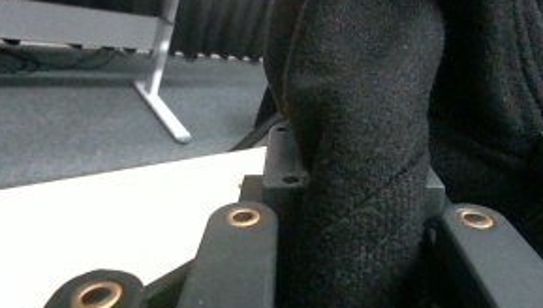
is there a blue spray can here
no

